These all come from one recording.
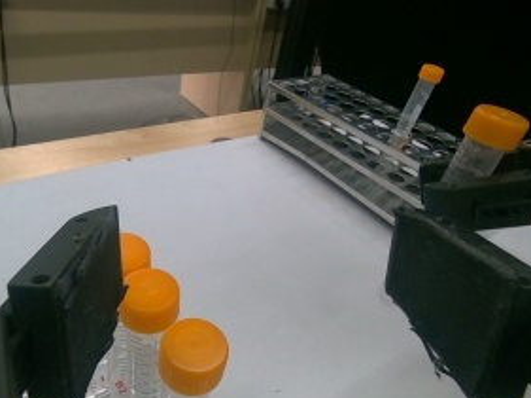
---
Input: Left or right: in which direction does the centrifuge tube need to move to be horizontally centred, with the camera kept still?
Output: left
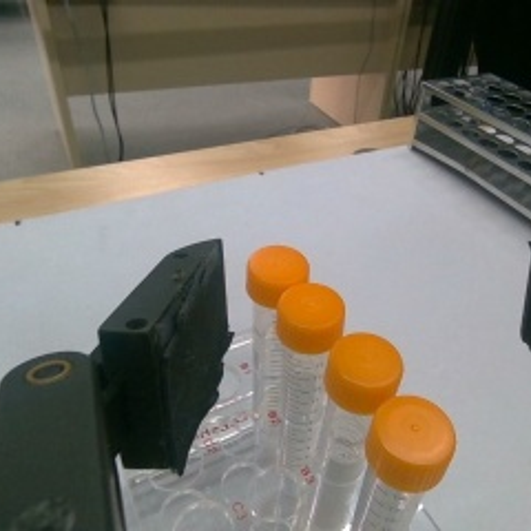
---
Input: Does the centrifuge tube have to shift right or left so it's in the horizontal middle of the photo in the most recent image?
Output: left
